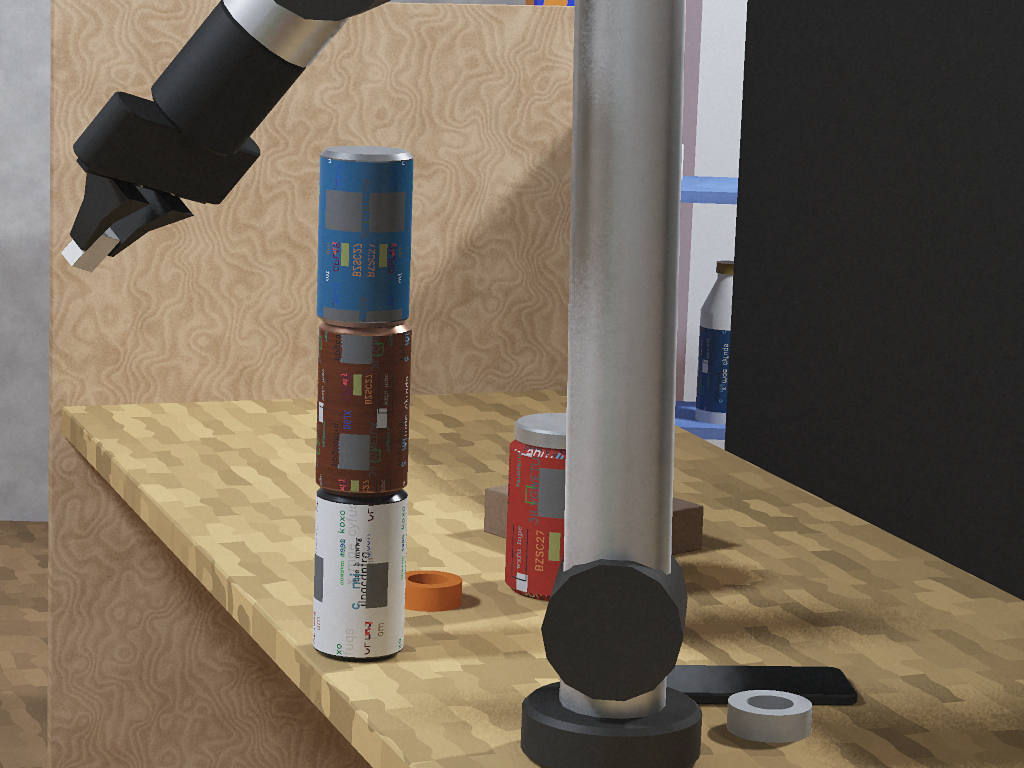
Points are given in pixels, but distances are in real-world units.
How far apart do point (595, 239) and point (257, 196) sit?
122.3 centimetres

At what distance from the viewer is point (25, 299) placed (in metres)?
5.181

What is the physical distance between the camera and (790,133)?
293.7 centimetres

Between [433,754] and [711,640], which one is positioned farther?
[711,640]

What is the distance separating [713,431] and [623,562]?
5.453 ft

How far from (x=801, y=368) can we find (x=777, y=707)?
1113 millimetres

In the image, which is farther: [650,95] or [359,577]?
[359,577]

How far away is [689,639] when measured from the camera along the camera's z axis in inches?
80.59

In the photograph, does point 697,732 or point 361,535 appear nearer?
point 697,732

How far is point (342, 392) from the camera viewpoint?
75.52 inches

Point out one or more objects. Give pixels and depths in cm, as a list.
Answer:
- phone [773, 678]: 192.6 cm
- can [359, 576]: 194.1 cm

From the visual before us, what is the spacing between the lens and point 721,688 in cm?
189.8

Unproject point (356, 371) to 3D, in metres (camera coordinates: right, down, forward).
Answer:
(-0.109, -0.009, 1.913)

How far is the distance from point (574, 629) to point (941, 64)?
1088 mm

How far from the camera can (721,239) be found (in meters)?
3.983

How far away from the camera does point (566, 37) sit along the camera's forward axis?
9.656 feet

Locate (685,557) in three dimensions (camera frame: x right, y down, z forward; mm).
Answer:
(146, 146, 2294)

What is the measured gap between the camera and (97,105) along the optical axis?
9.131ft
